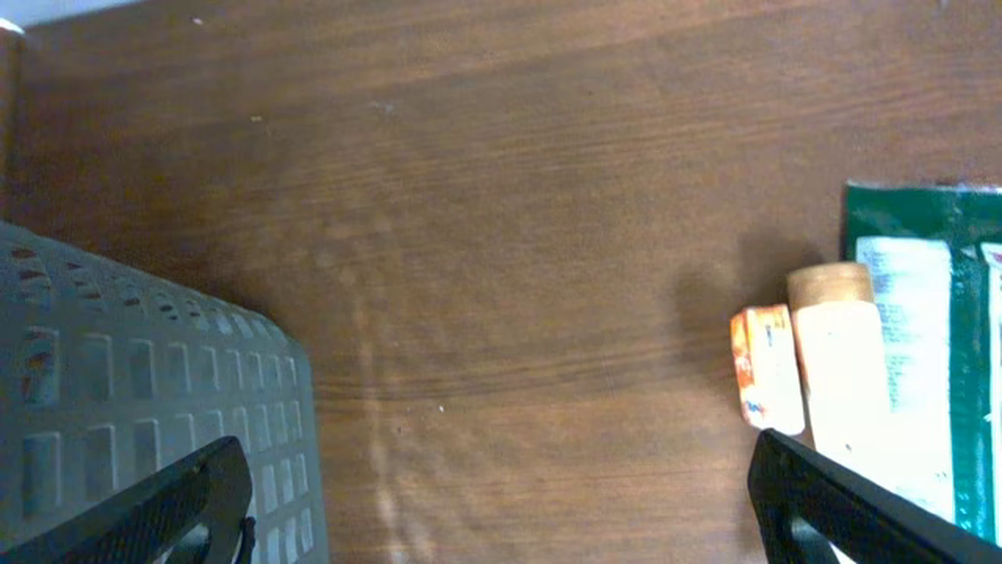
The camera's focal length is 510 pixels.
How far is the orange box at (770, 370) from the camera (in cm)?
32.6
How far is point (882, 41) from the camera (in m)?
0.38
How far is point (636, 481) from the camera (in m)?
0.36
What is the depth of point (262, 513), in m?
0.29
